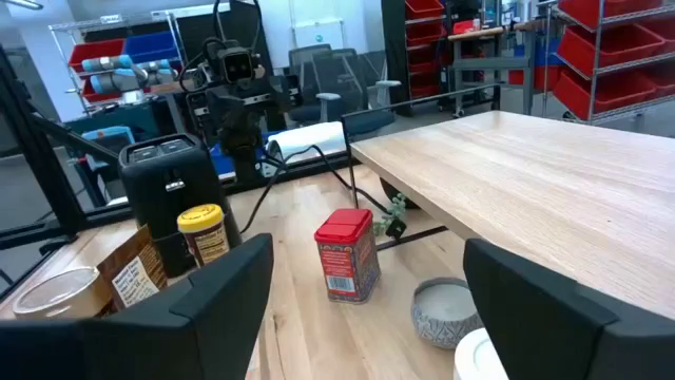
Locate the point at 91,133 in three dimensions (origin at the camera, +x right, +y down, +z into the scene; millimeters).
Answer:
(-1584, -375, 2164)

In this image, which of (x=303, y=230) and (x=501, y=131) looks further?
(x=303, y=230)

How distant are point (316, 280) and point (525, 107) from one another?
3.464m

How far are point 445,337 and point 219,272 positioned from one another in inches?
9.84

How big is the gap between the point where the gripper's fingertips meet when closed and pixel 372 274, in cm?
27.4

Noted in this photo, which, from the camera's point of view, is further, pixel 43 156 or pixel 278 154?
pixel 278 154

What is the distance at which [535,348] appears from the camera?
75 mm

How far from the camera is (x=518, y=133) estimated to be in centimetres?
32.6

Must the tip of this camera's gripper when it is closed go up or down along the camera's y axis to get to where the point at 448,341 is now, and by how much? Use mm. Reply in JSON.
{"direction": "down", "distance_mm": 103}

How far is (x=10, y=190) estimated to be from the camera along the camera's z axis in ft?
13.815

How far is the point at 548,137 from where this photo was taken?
30.2cm

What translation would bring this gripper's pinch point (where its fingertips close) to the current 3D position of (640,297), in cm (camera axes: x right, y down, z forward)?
(9.8, 1.9, 1.2)

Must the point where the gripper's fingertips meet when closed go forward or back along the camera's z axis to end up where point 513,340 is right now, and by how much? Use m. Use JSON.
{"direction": "back", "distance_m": 0.027}

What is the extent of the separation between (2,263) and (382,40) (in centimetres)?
482.9

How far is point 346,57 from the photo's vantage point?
3.417 metres

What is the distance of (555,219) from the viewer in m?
0.177

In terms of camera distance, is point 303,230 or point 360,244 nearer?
point 360,244

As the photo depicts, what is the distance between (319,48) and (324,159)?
2.968m

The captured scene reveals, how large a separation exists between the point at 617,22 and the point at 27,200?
5684 millimetres

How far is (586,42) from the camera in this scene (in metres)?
2.481

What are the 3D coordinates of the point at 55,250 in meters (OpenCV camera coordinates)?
(-0.524, 0.108, 0.624)

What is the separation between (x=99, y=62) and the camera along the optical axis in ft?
7.026

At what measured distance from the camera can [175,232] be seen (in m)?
0.455

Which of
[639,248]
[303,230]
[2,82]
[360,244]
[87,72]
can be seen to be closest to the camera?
[639,248]

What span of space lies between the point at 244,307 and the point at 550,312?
0.067 metres

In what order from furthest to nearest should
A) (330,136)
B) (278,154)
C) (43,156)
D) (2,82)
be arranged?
(330,136)
(278,154)
(43,156)
(2,82)

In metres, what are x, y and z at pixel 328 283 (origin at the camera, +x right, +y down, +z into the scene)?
(-0.011, 0.096, 0.361)
